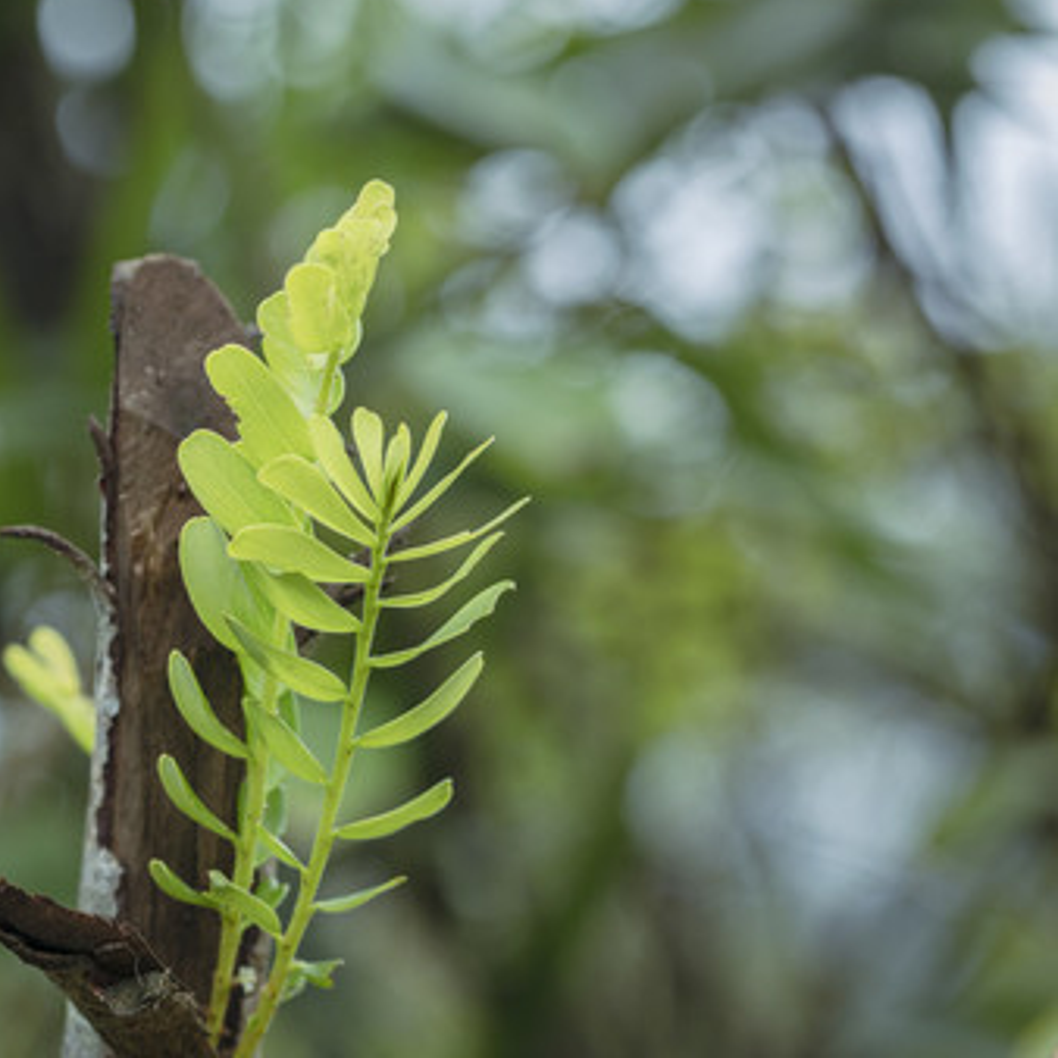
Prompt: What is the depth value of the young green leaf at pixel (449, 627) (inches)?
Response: 16.1 in

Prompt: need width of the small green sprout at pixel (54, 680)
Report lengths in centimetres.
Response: 1.1 cm

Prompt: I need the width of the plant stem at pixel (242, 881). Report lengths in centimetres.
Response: 0.3 cm

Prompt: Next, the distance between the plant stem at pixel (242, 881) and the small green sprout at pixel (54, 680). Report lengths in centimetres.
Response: 8.0 cm

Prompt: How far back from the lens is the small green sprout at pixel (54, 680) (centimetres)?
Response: 47.7 cm

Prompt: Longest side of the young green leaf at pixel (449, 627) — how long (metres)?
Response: 0.026 m

